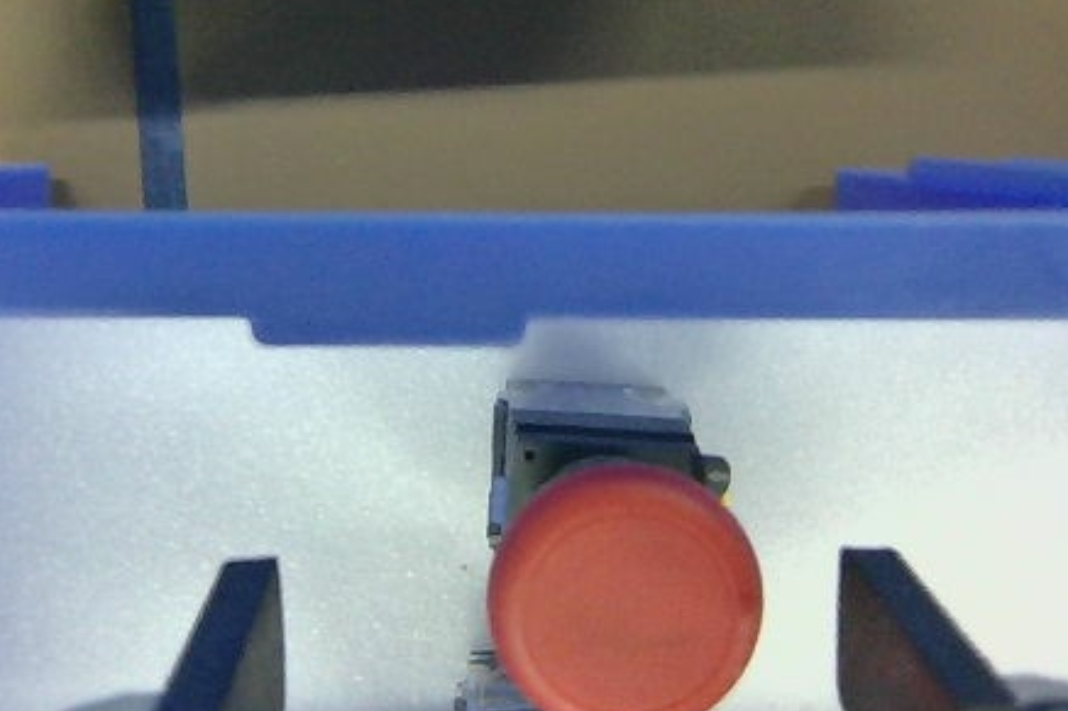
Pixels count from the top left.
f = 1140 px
**Question:** The red button at (626,597) width? Report lengths in centimeters. A rough figure will do.
**Answer:** 4 centimeters

**Question:** What is the distance between the camera and the red button at (626,597)?
A: 6 centimeters
B: 18 centimeters
C: 9 centimeters
D: 12 centimeters
**Answer:** B: 18 centimeters

